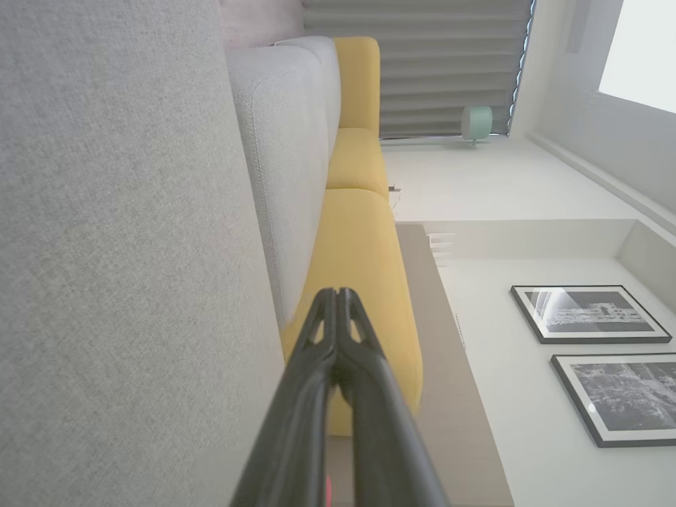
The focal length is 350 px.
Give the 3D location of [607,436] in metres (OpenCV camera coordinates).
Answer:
(0.993, 0.676, 1.207)

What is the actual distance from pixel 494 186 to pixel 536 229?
570 millimetres

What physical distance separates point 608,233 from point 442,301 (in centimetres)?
141.9

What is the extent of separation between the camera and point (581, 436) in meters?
1.226

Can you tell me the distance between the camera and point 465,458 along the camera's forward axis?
894 mm

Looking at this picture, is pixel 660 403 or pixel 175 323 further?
pixel 660 403

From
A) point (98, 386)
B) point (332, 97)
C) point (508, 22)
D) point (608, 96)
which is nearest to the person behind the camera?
point (98, 386)

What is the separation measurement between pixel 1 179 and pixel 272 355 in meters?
0.391

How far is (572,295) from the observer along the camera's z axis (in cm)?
189.5

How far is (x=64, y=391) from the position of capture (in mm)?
143

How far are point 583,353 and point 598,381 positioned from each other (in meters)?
0.164

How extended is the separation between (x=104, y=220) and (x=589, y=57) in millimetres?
3797

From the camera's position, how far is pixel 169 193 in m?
0.223

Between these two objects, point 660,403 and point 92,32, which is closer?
point 92,32

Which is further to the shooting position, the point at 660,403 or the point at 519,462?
the point at 660,403

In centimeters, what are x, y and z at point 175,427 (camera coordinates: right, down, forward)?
(-10.9, 11.7, 22.2)

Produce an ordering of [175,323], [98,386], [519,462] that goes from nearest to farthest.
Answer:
[98,386] < [175,323] < [519,462]

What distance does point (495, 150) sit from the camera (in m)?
3.353

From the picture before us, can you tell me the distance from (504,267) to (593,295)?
1.610ft

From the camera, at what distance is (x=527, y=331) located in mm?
1716

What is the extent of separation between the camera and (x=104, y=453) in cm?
16.3

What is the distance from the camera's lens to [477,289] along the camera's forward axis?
201.4 cm

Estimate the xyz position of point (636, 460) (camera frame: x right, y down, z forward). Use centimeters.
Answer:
(105.3, 72.7, 113.5)
